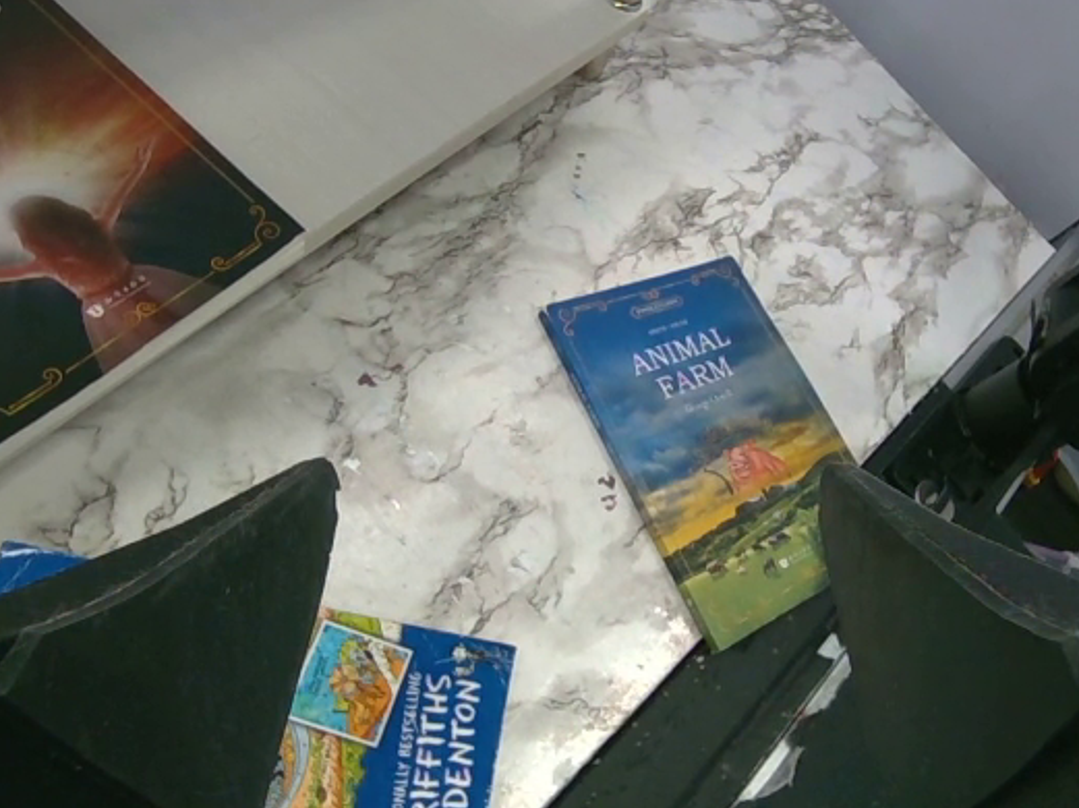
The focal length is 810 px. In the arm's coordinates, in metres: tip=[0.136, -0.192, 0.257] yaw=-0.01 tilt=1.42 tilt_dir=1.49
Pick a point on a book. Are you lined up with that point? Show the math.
Book: at (711, 419)
Spot straight below the gripper: (389, 685)
Offset right in the image ~ 0.165 m
Offset up in the image ~ 0.160 m
Image right, in the arm's axes = (cos(yaw), sin(yaw)) = (cos(-0.01), sin(-0.01)) = (1.000, -0.010)
Image up, in the arm's axes = (-sin(yaw), cos(yaw)) = (0.010, 1.000)
Move = offset right * image right + offset up * image up = 0.165 * (1.000, -0.010) + 0.160 * (0.010, 1.000) = (0.167, 0.158) m
New position = tip + move = (0.136, -0.192) + (0.167, 0.158) = (0.303, -0.034) m
Length of the move = sqrt(0.167**2 + 0.158**2) = 0.230 m
Lined up (within 0.02 m)? 0.230 >= 0.02, so no
